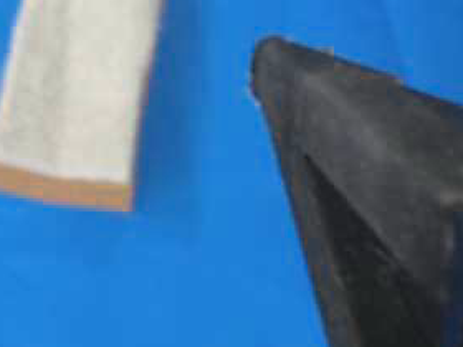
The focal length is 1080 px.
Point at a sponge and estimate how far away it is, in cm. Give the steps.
Location: (76, 61)
Opposite edges: (8, 57), (148, 79)
Size in pixels = sqrt((148 - 8)^2 + (79 - 57)^2) = 142 px
Physical size: about 5.4 cm
Depth = focal length * physical size / size in pixels = 1080 * 5.4 / 142 = 41.1 cm
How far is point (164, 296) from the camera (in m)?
0.395
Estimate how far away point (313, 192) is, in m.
0.133
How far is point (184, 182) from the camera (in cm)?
41.8
